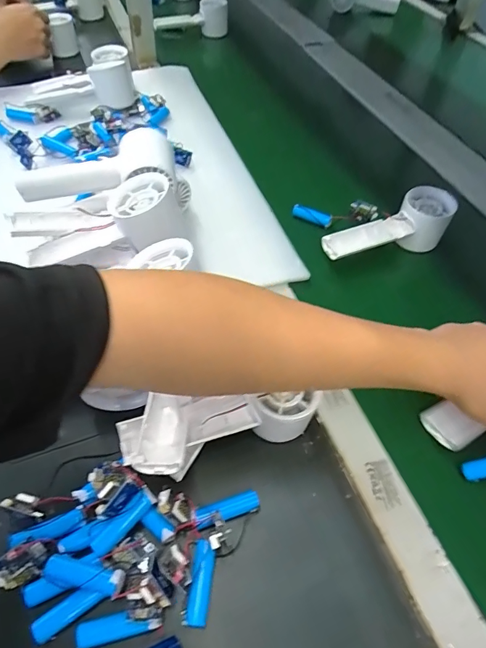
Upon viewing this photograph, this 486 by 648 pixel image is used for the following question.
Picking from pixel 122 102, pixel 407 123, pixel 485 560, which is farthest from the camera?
pixel 407 123

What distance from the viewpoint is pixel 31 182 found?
0.400 m

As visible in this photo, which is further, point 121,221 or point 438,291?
point 438,291

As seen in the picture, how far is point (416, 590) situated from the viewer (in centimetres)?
28.6

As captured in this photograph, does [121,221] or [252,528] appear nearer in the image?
[252,528]

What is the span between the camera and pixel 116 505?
0.290 m

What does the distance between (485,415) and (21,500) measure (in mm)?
332

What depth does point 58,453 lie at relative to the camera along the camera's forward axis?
0.338 meters

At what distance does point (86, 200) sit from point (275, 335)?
31.2 centimetres

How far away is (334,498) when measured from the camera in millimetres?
322

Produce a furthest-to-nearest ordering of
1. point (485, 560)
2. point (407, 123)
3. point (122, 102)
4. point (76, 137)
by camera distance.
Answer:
1. point (407, 123)
2. point (122, 102)
3. point (76, 137)
4. point (485, 560)

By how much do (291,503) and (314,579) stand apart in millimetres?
51

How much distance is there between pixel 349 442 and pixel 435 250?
0.936 feet

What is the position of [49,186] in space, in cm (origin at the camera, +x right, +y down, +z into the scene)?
(-19.1, -13.6, 40.5)

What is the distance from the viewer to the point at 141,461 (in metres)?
0.280

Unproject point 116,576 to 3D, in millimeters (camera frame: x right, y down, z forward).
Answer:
(-81, 162, 263)

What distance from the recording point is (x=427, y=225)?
477mm

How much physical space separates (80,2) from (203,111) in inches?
21.32

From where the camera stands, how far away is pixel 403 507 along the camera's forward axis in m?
0.317

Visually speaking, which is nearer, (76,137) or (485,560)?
(485,560)

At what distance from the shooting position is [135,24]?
2.408 ft

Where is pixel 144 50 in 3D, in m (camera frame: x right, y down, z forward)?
(-0.190, -0.527, 0.790)
